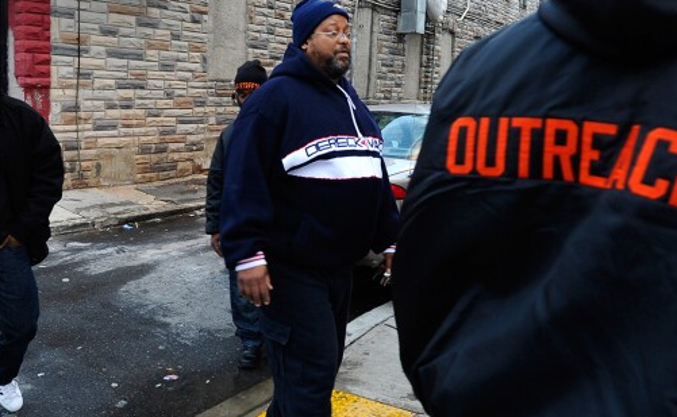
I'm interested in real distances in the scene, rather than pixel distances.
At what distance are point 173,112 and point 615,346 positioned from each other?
1116cm

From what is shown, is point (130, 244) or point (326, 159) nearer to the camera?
point (326, 159)

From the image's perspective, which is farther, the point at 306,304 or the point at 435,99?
the point at 306,304

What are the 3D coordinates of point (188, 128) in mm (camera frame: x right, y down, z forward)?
(-2494, -1325, 12116)

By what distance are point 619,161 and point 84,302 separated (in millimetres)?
5379

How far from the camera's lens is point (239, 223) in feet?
9.36

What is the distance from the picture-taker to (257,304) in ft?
9.63

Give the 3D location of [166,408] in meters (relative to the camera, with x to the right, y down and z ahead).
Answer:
(-0.97, 1.13, 4.16)

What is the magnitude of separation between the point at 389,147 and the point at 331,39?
13.3 ft

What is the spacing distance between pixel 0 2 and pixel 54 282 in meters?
4.98

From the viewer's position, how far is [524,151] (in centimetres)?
126

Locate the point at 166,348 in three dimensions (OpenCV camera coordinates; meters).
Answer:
(-1.18, 0.96, 5.03)

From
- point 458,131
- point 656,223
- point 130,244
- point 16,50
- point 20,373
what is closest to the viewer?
point 656,223

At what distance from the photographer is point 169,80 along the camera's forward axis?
37.9ft

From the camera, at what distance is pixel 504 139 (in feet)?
4.23

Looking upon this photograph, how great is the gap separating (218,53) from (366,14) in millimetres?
5596

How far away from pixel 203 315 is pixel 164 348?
744mm

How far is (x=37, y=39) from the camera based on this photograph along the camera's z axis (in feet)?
30.9

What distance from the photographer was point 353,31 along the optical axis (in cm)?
1674

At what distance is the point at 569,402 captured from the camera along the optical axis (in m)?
1.20

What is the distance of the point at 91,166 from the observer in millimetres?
10395

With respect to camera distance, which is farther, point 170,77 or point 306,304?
point 170,77

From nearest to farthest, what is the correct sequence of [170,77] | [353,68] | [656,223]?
1. [656,223]
2. [170,77]
3. [353,68]
